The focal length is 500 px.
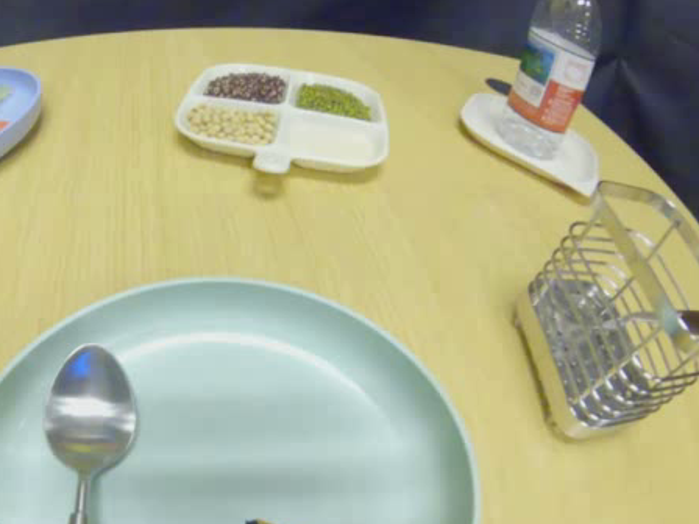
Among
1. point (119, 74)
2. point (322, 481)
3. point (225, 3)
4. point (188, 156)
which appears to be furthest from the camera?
point (225, 3)

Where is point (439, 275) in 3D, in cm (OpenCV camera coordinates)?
(5.7, 0.8, 31.0)

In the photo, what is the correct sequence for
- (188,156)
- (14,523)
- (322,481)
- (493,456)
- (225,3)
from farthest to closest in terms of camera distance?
(225,3)
(188,156)
(493,456)
(322,481)
(14,523)

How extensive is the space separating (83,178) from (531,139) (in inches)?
15.44

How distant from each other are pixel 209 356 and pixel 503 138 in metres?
0.378

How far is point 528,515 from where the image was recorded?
0.657ft

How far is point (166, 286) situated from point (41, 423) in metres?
0.091

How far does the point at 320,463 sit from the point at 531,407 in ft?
0.413

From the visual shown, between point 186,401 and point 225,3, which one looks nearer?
point 186,401

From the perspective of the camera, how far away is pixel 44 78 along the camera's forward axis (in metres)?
0.421

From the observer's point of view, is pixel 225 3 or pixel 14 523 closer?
pixel 14 523

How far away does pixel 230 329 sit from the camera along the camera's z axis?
229mm

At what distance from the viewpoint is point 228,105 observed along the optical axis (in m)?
0.385

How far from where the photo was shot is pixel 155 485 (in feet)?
0.545

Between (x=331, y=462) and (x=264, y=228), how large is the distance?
16.8 cm

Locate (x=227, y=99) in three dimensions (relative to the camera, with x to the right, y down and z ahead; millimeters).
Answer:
(-92, -161, 403)

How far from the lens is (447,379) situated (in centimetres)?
24.9

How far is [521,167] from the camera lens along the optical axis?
45.7 centimetres

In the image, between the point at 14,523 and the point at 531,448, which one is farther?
the point at 531,448

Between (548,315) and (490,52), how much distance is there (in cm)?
82.7

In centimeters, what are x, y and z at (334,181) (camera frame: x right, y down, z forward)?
(-0.8, -6.6, 36.4)

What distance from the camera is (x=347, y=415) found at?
0.699 ft

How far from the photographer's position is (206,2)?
66.3 centimetres
